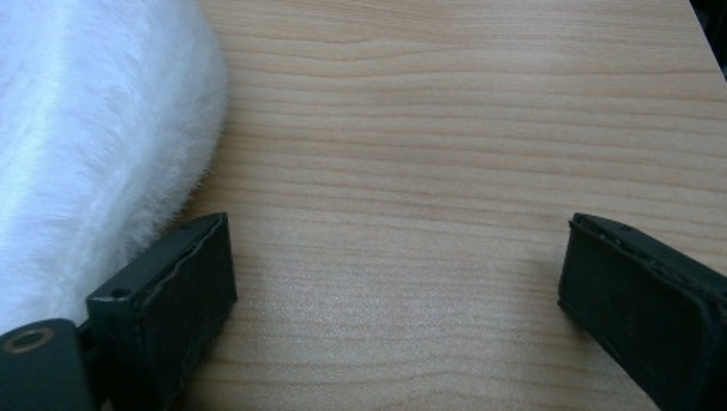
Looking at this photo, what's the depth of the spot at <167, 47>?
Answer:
approx. 0.099 m
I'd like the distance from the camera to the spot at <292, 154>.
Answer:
approx. 0.119 m
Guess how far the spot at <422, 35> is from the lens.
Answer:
approx. 0.145 m
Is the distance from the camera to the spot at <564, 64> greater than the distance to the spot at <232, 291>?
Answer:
yes
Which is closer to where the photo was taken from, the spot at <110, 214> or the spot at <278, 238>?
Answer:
the spot at <110, 214>
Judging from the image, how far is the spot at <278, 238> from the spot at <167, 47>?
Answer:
approx. 0.060 m
